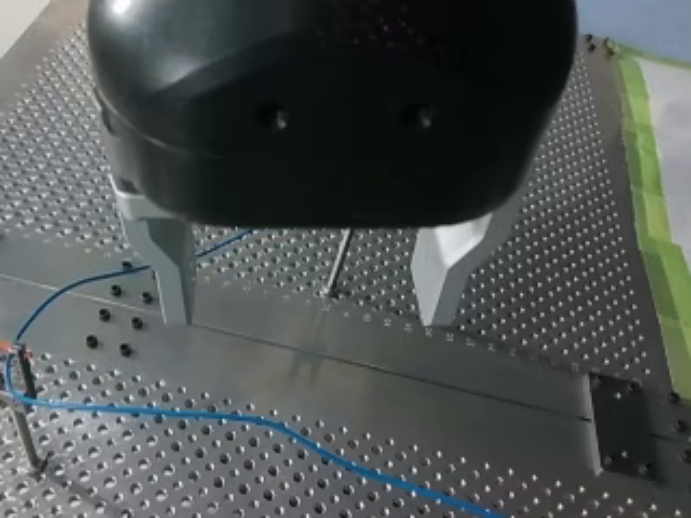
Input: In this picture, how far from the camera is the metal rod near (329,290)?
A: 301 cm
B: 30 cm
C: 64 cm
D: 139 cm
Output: C
